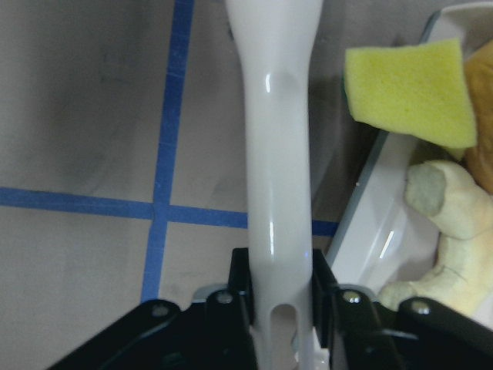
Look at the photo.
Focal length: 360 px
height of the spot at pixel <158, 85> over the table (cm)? around 0.0 cm
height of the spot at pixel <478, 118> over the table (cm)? around 5.9 cm
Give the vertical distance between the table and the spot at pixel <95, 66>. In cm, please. around 0.0 cm
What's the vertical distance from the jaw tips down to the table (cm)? around 6.4 cm
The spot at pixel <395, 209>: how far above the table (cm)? around 2.0 cm
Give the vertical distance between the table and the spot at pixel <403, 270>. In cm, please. around 1.7 cm
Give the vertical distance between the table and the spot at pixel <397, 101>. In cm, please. around 4.7 cm
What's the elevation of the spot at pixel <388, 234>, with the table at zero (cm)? around 1.9 cm
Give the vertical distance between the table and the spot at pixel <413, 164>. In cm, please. around 2.0 cm
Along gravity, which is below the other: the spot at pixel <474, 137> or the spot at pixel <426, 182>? the spot at pixel <426, 182>
